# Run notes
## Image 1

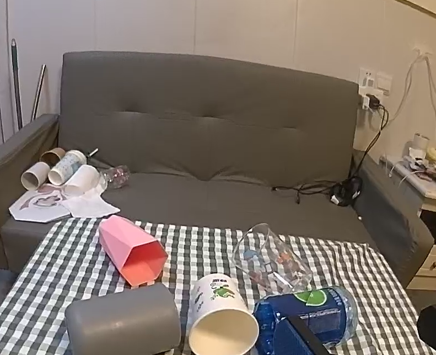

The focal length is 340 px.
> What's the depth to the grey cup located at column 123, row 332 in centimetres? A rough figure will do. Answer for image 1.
Approx. 27cm
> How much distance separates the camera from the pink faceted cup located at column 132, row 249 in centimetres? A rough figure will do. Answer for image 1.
Approx. 40cm
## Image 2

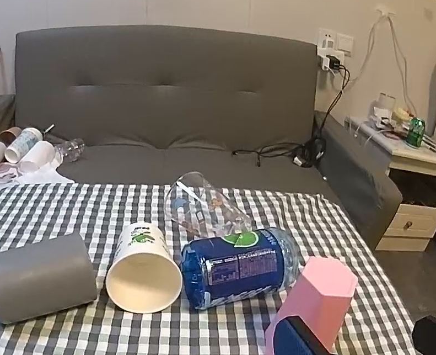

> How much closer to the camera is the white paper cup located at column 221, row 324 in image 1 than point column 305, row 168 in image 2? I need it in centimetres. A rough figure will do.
93cm
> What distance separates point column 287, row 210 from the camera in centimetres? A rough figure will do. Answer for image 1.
Approx. 114cm
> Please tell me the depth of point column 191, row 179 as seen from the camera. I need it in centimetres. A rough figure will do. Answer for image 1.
Approx. 125cm
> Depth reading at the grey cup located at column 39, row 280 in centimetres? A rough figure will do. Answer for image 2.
Approx. 26cm
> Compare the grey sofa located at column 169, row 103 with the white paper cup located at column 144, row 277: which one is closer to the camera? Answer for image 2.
The white paper cup
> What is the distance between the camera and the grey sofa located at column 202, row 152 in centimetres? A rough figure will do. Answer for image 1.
Approx. 127cm
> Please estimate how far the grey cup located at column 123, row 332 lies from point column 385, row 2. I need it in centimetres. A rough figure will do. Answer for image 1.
Approx. 156cm
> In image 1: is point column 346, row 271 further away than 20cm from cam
Yes
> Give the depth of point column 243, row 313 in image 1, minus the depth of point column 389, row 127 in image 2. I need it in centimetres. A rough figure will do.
-98cm
